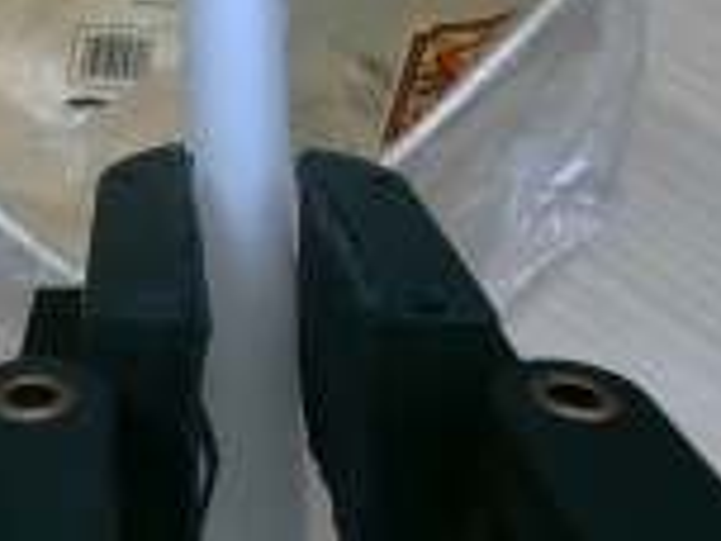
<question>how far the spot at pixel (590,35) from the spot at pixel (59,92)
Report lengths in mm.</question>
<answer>169</answer>
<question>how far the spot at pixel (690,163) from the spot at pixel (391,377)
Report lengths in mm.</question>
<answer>275</answer>
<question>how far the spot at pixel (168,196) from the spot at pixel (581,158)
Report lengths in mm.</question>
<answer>147</answer>
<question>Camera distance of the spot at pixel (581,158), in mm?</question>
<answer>226</answer>
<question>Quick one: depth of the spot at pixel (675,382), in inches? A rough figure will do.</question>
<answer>12</answer>
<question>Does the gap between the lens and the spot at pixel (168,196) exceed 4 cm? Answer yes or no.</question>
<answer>Yes.</answer>
